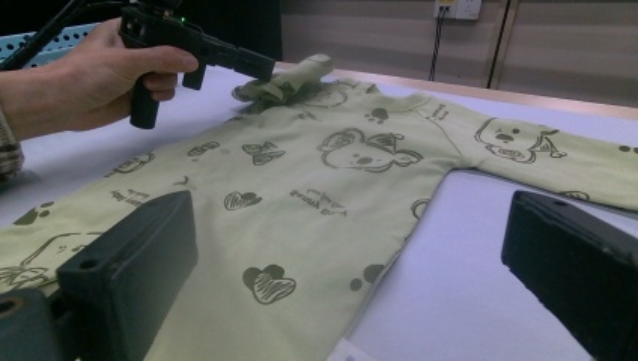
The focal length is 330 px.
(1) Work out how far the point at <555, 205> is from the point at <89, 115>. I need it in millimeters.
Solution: 345 mm
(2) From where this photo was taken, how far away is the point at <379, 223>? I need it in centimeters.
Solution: 21.8 cm
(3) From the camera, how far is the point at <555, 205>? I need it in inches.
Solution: 3.1 in
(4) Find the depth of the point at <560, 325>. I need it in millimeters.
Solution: 155 mm
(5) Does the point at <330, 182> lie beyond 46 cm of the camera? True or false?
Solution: False
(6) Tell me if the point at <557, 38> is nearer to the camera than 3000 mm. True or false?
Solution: True
